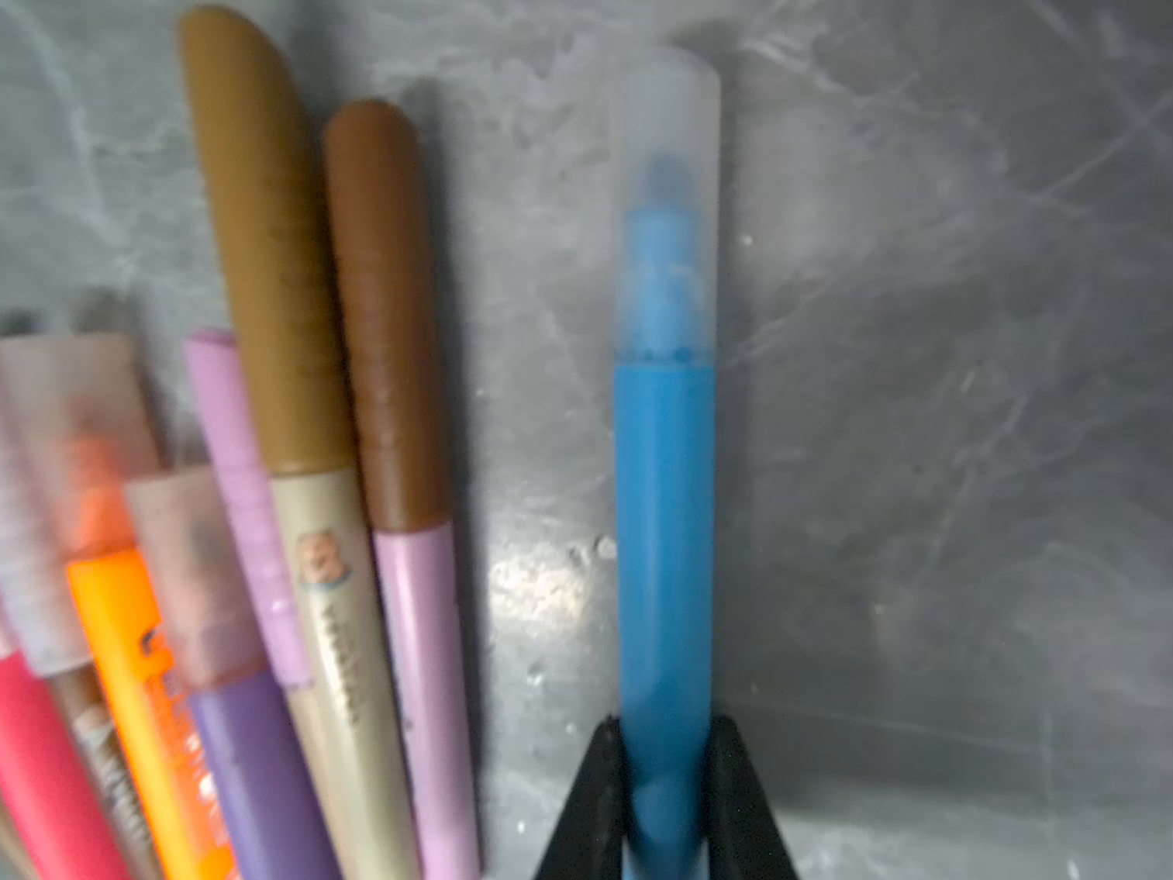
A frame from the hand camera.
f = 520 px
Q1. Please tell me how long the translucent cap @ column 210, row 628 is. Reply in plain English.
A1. At full length, the translucent cap @ column 210, row 628 measures close to 1.4 in.

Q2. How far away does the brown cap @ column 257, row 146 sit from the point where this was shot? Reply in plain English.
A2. Measured from the camera, the brown cap @ column 257, row 146 is 2.8 in away.

